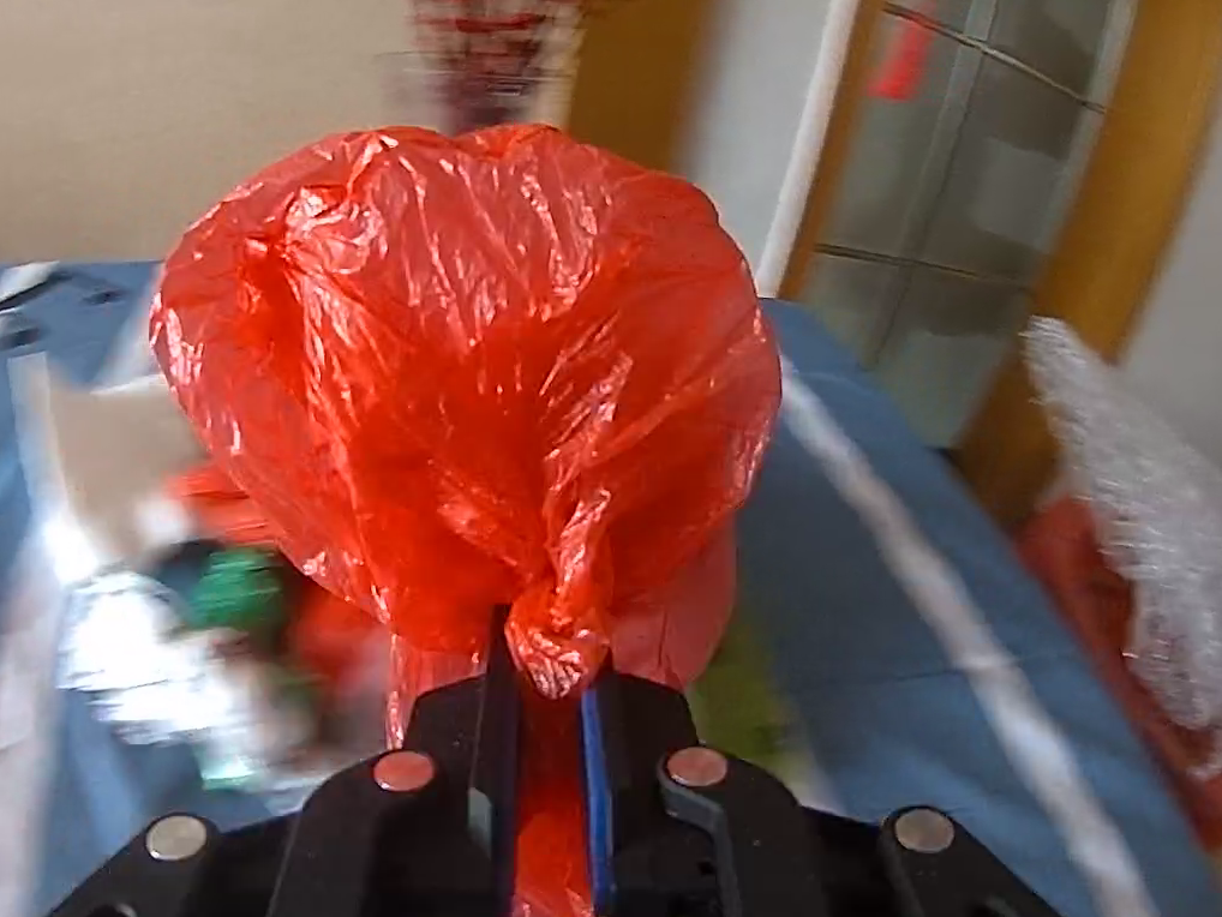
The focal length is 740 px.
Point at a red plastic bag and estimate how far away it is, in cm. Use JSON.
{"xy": [481, 371], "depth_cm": 10.3}
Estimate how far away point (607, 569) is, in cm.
10.3
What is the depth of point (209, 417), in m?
0.110
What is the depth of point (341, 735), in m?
0.194
